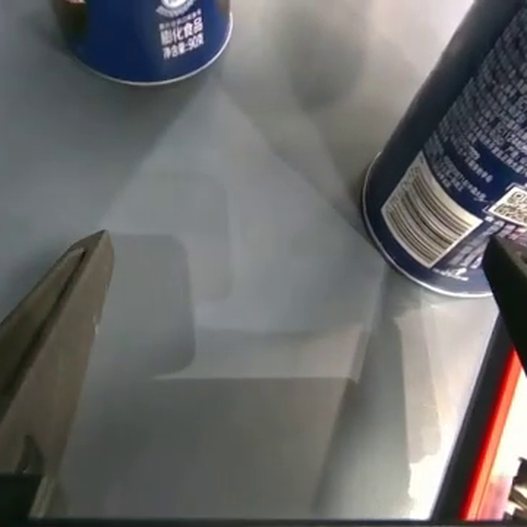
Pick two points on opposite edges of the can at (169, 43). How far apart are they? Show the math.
Actual size ≈ 5.8 cm
Opposite edges: (68, 43), (226, 43)
Size in the image = 226 - 68 = 158 px
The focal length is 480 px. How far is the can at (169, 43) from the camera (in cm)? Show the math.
Distance = focal length × actual size / size in the image = 480 × 5.8 / 158 = 17.6 cm
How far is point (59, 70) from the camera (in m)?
0.181
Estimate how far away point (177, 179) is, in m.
0.167
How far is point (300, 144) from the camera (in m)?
0.176
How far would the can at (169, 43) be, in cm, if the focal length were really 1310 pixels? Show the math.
Distance = focal length × actual size / size in the image = 1310 × 5.8 / 158 = 48.1 cm
